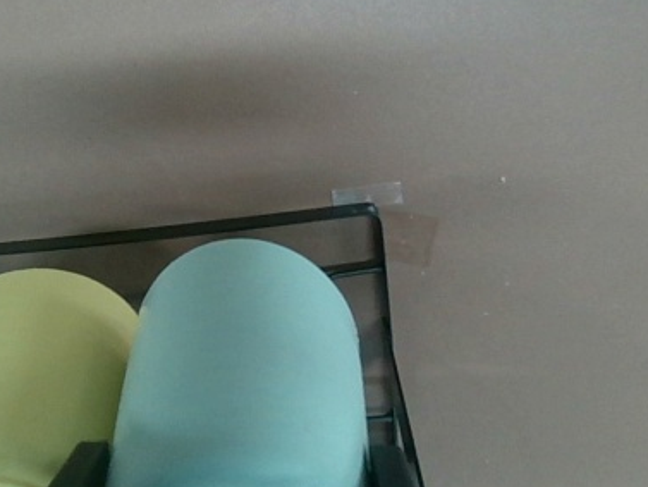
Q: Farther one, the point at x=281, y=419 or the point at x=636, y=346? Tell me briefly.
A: The point at x=636, y=346.
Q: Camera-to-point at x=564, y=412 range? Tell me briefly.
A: Looks like 33.8 cm.
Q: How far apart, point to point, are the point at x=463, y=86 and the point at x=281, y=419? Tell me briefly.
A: About 18.6 cm.
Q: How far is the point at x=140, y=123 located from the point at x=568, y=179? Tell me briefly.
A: Just about 18.6 cm.
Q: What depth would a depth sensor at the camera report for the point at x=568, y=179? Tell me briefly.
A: 29.5 cm.
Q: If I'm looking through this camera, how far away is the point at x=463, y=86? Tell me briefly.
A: 27.8 cm.
